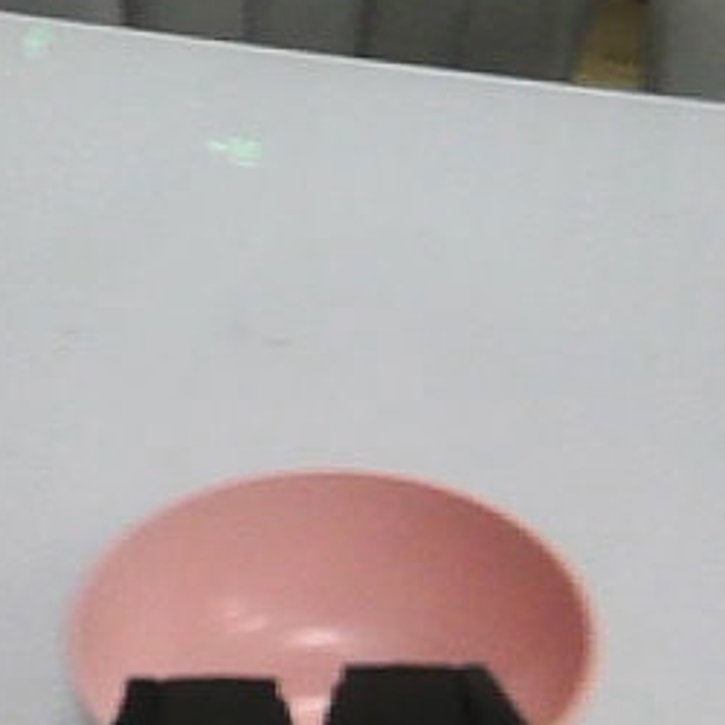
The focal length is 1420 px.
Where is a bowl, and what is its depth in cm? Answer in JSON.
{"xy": [288, 575], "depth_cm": 42.5}
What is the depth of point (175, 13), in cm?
143.2
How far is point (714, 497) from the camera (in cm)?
51.8
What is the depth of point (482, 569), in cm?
40.5
